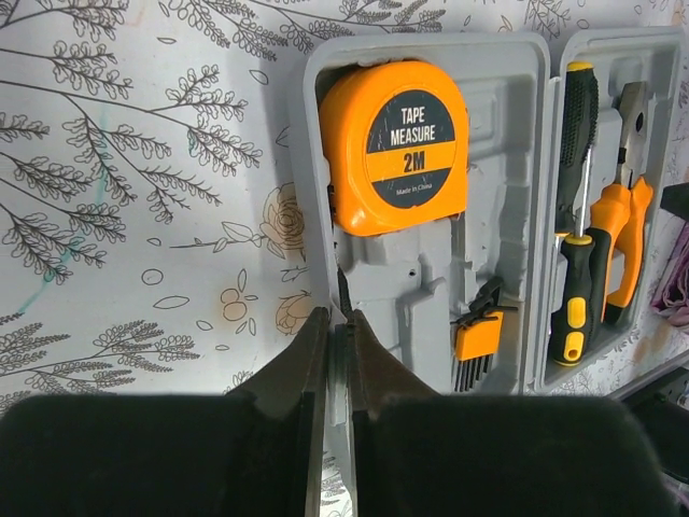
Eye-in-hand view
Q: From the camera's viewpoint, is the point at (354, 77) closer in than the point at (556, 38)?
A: yes
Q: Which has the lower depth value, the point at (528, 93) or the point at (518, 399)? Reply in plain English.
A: For the point at (528, 93) versus the point at (518, 399), closer to the camera is the point at (518, 399).
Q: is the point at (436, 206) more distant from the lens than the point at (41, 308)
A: yes
